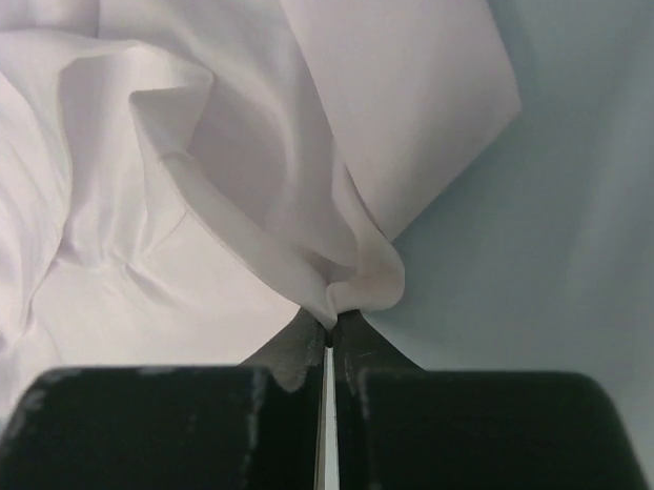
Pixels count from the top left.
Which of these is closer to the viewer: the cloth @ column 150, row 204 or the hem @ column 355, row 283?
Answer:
hem
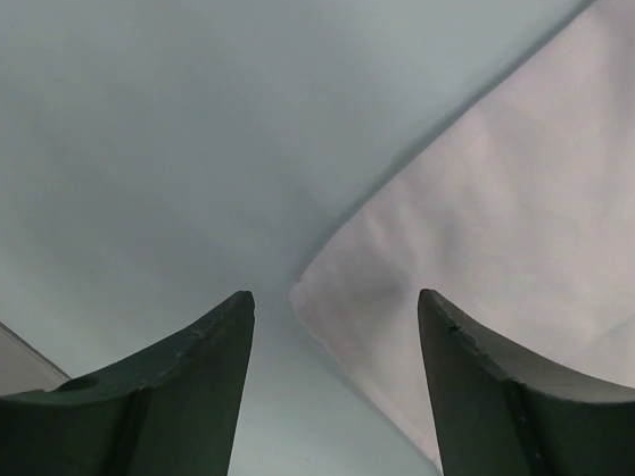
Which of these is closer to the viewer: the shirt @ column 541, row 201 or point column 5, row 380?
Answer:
shirt @ column 541, row 201
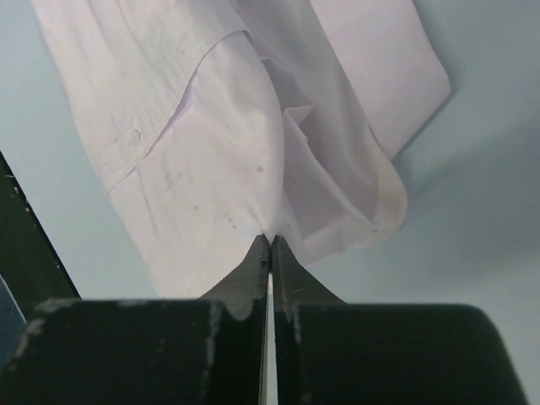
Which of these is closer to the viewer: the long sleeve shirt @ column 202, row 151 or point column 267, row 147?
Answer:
point column 267, row 147
